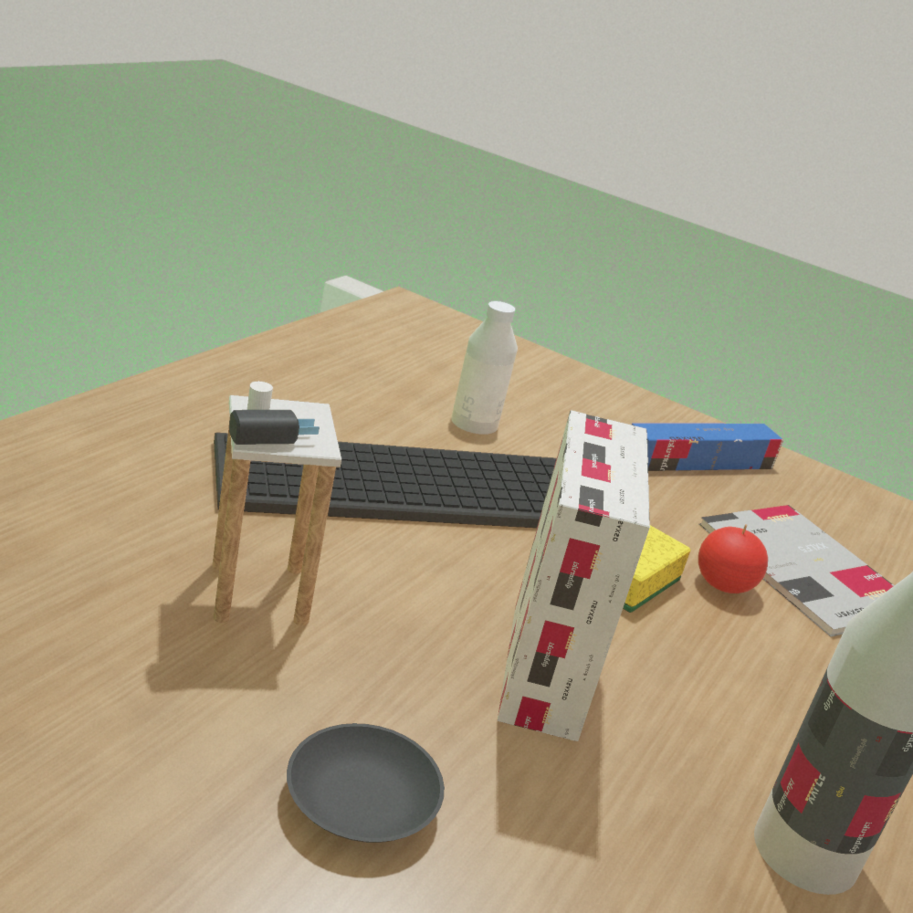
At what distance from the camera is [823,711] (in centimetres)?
73.6

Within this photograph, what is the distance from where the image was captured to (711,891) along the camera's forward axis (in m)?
0.755

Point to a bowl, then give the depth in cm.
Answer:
(365, 782), 77.2 cm

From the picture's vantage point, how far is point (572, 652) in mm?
822

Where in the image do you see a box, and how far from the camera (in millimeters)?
(577, 575), 793 millimeters

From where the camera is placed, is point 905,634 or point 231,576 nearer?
point 905,634

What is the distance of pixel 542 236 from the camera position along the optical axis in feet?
15.749

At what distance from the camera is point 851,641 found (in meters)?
0.715

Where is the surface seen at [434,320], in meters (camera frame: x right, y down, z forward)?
(-0.032, -0.193, 1.576)

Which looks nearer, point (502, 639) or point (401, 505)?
point (502, 639)

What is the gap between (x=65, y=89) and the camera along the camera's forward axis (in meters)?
5.343

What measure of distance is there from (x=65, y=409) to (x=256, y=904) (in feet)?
2.085

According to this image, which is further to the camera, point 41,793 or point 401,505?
point 401,505

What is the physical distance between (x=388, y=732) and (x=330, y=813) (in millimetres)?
77

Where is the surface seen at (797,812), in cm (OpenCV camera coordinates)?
(23.2, 24.2, 76.0)

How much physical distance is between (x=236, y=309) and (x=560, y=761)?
278.7 cm

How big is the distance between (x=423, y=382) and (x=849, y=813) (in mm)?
785

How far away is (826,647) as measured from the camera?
1.045m

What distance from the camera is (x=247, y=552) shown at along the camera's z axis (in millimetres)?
990
